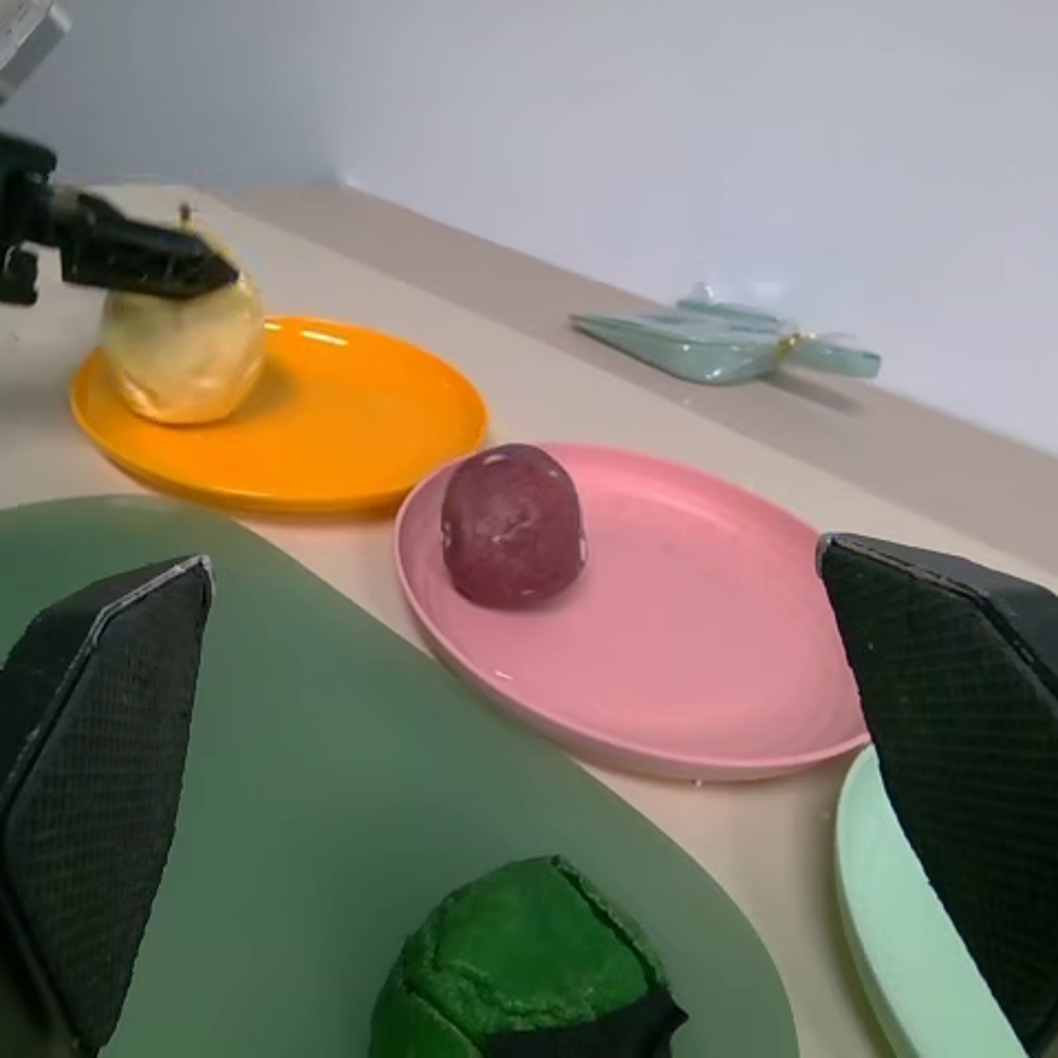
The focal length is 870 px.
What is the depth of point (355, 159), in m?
0.872
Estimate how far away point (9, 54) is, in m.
0.319
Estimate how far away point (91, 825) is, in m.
0.068
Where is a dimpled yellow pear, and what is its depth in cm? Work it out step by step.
Location: (184, 358)
Edge pixels: (112, 366), (264, 339)
Apparent span = √((264 − 112)² + (366 − 339)²) = 154 px
Actual span ≈ 7.1 cm
Depth = focal length × actual span / apparent span = 870 × 7.1 / 154 = 40.1 cm
